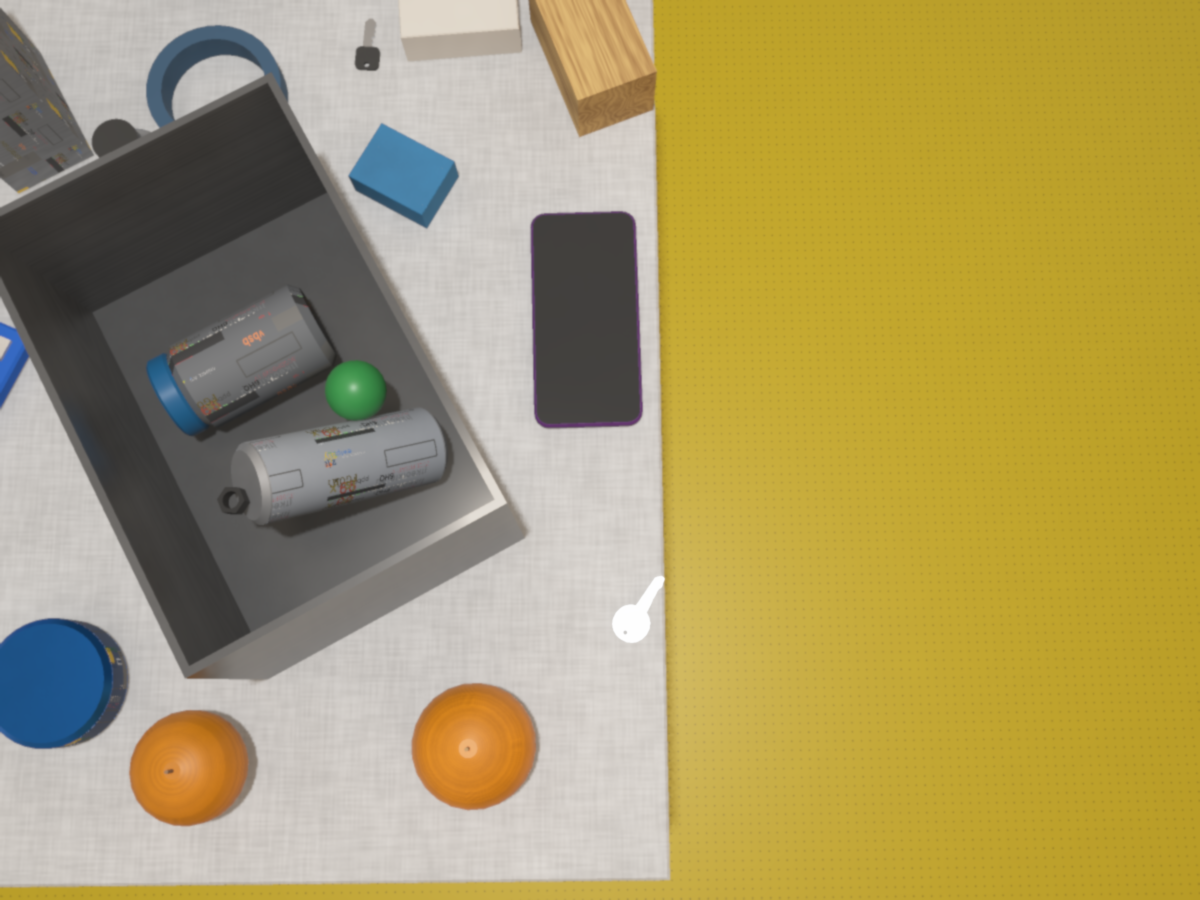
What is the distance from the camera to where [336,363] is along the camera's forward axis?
2.872 ft

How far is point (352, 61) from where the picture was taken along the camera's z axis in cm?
92.3

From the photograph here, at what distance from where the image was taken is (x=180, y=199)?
2.641ft

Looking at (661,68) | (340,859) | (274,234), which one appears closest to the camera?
(340,859)

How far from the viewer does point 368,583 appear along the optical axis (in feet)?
2.278

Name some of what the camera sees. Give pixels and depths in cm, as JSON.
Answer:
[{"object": "jar", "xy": [241, 361], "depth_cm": 81.1}, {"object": "block", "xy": [404, 175], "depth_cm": 87.6}]

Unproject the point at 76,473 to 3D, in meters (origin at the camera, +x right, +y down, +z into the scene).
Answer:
(-0.370, 0.017, 0.863)

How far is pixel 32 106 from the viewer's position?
32.39 inches

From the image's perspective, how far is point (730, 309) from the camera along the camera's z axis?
1736 mm

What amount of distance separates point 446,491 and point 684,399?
2.915ft

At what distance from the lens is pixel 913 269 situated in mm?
1747

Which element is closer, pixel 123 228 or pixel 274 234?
pixel 123 228

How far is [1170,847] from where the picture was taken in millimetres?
1599

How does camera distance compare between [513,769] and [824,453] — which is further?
[824,453]

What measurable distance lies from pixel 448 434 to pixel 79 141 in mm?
343

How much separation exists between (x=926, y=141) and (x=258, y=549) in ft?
4.216

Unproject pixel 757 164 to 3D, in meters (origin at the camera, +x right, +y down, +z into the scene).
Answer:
(0.229, -0.415, 1.777)

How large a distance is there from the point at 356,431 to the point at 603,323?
19.7 centimetres
